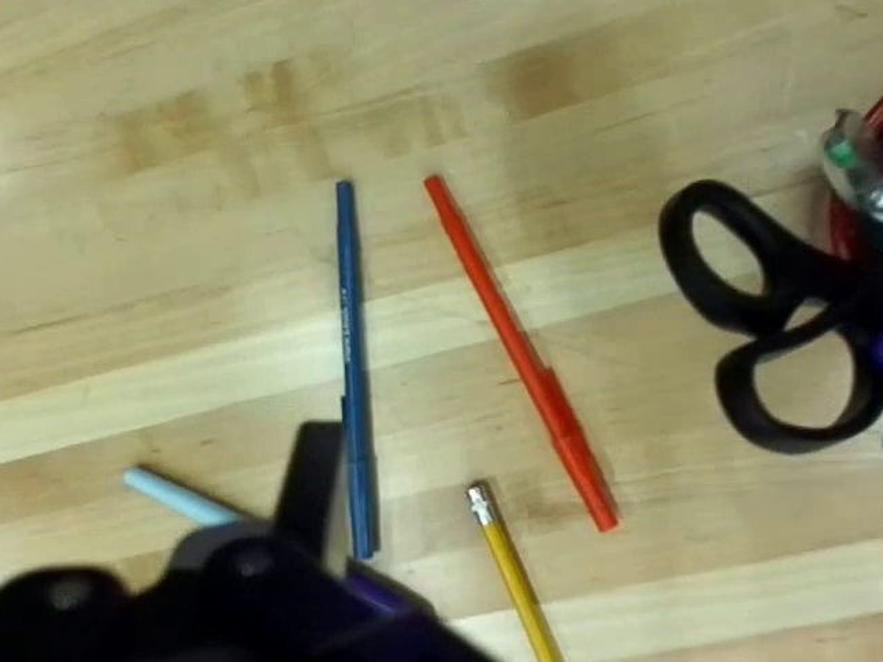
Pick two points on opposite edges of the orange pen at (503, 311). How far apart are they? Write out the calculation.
Real size ~ 15.4 cm
Opposite edges: (434, 175), (613, 527)
Size in pixels = sqrt((613 - 434)**2 + (527 - 175)**2) = 395 px
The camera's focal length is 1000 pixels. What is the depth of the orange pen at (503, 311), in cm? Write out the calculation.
Distance from the camera = focal length * real size / size in pixels = 1000 * 15.4 / 395 = 39.0 cm
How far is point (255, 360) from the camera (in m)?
0.418
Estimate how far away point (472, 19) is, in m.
0.393
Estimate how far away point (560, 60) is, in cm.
38.6
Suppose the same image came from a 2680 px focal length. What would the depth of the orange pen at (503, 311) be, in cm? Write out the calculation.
Distance from the camera = focal length * real size / size in pixels = 2680 * 15.4 / 395 = 104.5 cm
